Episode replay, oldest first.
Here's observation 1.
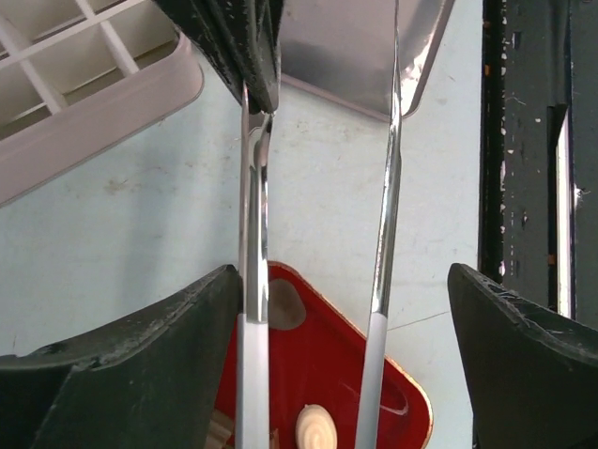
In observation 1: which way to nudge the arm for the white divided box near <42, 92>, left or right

left

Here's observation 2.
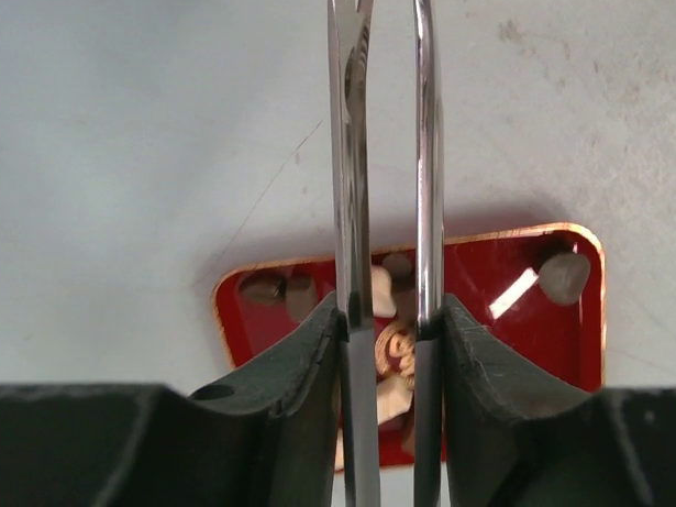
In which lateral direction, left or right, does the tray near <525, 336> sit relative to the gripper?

right

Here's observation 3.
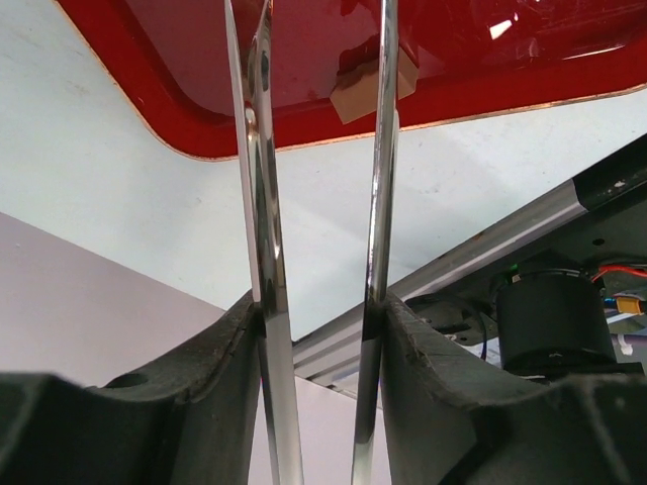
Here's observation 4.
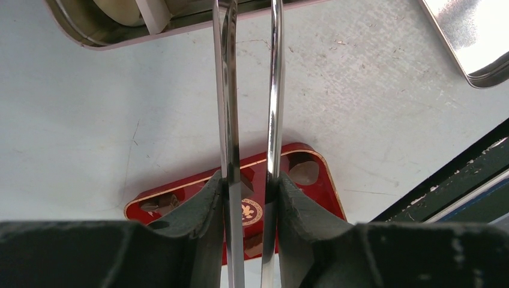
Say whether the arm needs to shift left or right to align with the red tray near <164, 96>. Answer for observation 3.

left

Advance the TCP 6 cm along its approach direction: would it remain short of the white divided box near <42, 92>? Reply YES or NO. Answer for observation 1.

YES

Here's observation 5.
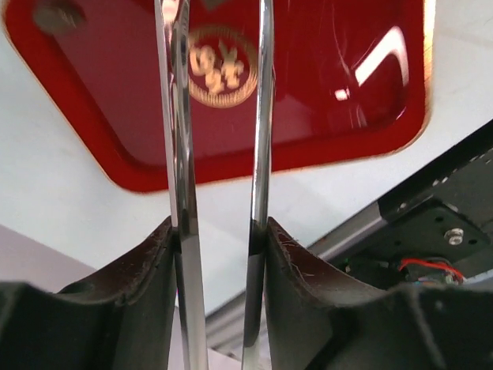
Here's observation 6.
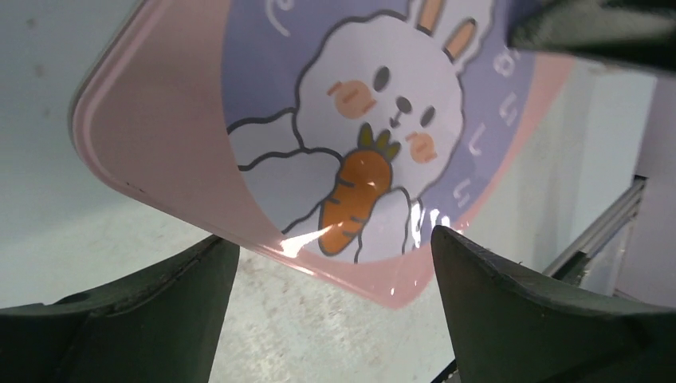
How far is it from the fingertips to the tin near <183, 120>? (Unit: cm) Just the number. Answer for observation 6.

7.6

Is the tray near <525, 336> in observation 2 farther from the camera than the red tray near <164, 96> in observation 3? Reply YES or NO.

YES

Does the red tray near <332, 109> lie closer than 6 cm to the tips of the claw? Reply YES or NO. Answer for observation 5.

NO

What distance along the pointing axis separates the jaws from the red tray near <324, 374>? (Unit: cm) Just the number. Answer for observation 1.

1.6

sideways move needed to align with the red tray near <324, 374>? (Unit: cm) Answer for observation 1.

left by 1.5

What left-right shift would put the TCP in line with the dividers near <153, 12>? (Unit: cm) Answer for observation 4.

left by 5.7

